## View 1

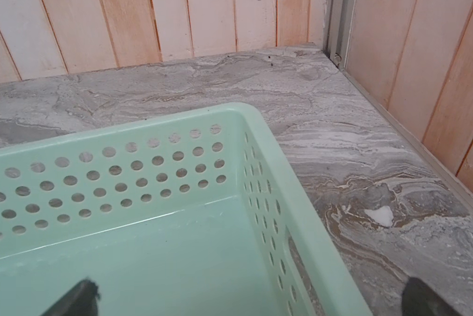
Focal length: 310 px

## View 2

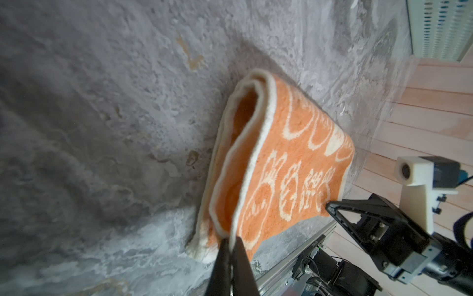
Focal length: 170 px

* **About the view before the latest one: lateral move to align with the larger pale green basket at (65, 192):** left 0.127m
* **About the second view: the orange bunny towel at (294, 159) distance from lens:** 0.143m
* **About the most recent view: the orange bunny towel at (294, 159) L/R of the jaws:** right
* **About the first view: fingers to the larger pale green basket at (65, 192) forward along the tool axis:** 0.115m
